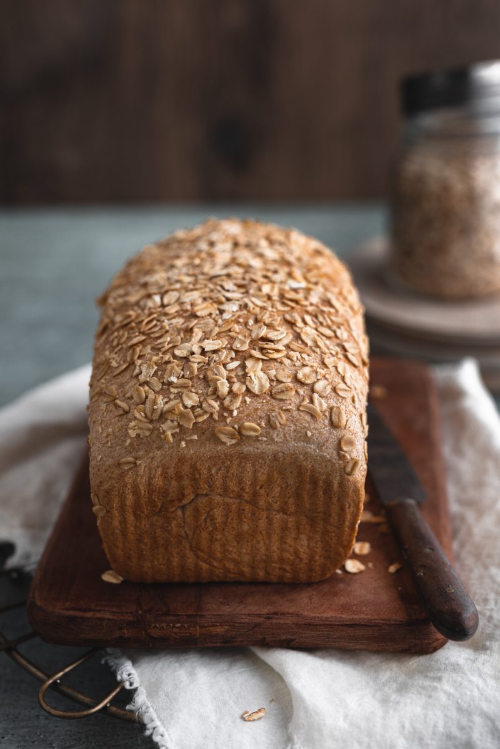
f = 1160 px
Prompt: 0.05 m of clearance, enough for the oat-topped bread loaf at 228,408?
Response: no

